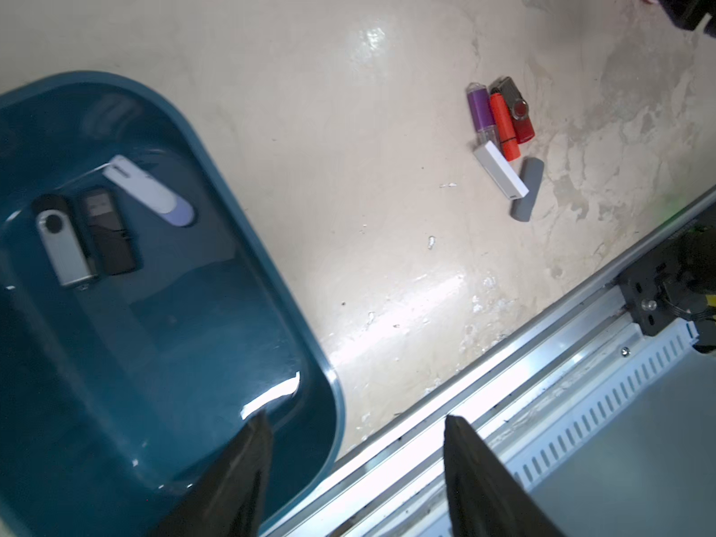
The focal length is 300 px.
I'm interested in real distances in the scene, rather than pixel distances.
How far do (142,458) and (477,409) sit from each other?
0.27m

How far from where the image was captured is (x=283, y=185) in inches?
9.07

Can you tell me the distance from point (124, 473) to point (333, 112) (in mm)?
282

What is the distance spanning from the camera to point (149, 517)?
202 millimetres

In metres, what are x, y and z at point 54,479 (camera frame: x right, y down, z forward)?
(-0.166, 0.108, 0.168)

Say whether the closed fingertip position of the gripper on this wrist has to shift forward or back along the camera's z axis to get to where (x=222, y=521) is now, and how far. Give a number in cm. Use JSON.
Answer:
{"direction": "back", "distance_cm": 3.7}

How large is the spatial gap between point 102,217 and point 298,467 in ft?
0.65

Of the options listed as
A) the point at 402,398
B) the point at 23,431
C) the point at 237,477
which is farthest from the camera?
the point at 402,398

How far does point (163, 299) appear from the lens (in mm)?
213

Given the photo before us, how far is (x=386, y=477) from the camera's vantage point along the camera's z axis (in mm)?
257

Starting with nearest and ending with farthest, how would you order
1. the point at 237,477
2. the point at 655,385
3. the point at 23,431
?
the point at 237,477 < the point at 23,431 < the point at 655,385

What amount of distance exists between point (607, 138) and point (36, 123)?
17.58 inches

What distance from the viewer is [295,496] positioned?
180mm

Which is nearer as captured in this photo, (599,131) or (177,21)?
(177,21)

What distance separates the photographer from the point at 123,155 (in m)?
0.20

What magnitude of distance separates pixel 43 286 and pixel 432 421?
0.983 feet

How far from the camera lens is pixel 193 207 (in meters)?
0.21

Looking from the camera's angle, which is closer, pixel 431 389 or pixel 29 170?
pixel 29 170

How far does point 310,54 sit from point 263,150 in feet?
0.26

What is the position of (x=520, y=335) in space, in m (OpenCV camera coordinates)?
(0.155, 0.060, 0.285)

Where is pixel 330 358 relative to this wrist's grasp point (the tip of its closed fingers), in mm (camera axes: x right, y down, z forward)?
(-24, 19, 148)

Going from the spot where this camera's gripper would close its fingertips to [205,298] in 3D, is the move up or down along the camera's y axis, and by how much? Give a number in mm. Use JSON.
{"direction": "up", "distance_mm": 28}

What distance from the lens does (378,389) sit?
0.26 metres

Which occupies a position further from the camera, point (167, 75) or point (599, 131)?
point (599, 131)

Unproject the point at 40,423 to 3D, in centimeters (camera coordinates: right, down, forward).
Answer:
(-18.4, 8.4, 17.8)

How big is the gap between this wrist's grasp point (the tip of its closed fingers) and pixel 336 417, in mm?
88

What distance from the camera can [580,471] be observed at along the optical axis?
29.9 centimetres
